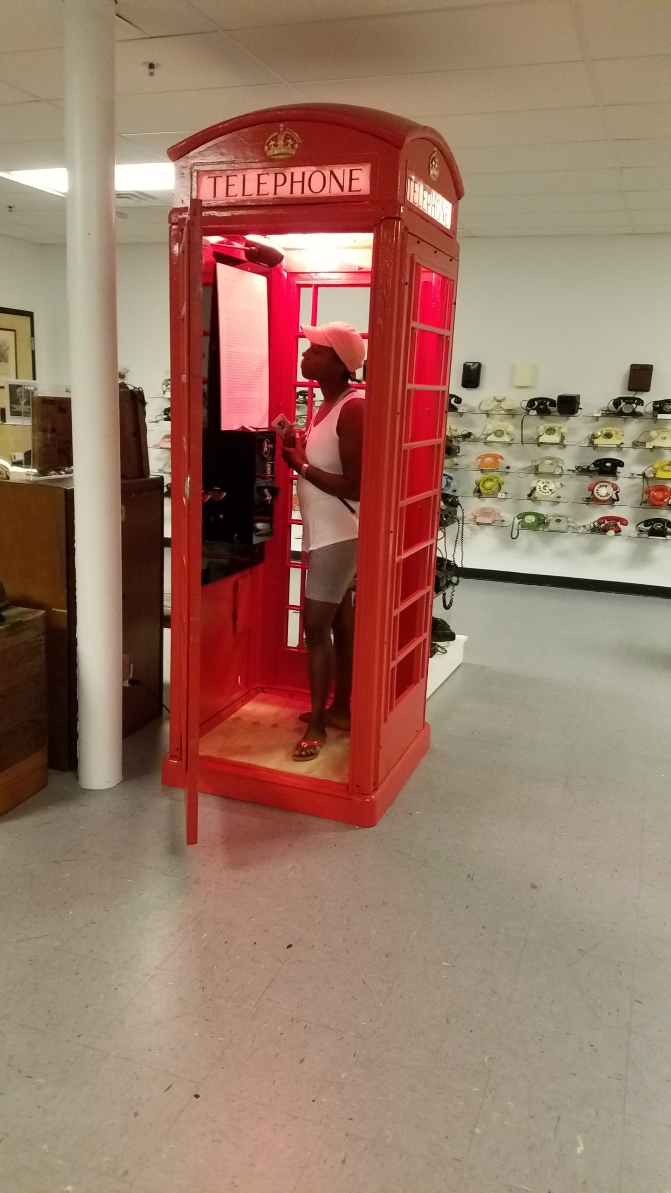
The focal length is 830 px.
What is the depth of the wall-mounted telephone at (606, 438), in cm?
688.3
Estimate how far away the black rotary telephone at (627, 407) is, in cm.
674.6
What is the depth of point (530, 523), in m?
7.27
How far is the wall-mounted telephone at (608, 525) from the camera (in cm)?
700.4
